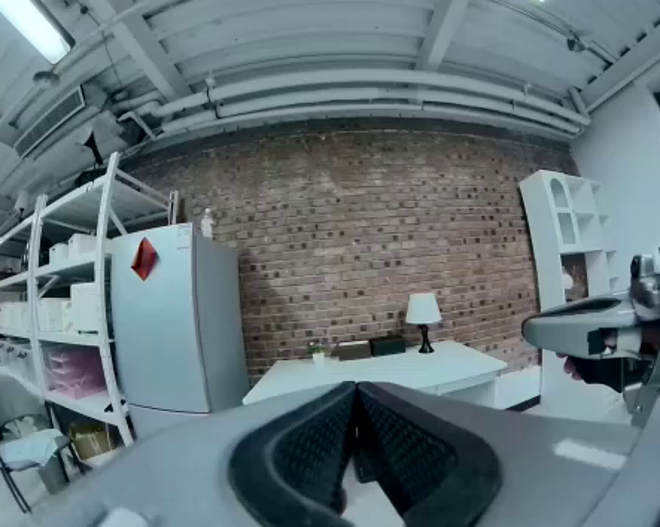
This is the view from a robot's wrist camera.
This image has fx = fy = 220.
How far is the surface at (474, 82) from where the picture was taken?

1.197 m

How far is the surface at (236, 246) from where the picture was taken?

1.540 m

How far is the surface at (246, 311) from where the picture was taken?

1.479 m

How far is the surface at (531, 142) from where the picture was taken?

1.612 m

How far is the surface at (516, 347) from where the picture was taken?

1.372 m

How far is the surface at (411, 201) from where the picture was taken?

1.544 m

